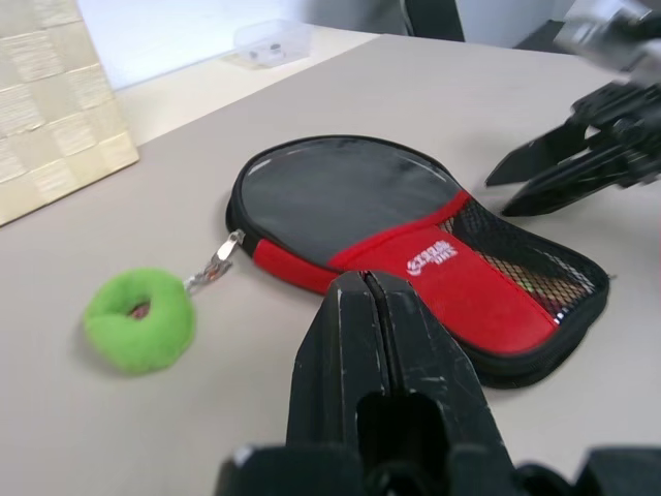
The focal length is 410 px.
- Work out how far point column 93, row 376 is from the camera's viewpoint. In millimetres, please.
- The depth is 223 mm.
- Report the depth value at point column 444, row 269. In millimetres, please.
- The camera is 239 mm from point column 444, row 269.
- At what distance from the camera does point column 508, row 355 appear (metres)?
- The depth is 0.196 m.
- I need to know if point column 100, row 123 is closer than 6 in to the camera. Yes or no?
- no
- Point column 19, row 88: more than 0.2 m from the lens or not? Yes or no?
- yes
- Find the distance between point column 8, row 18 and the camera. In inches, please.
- 12.5 in from the camera.
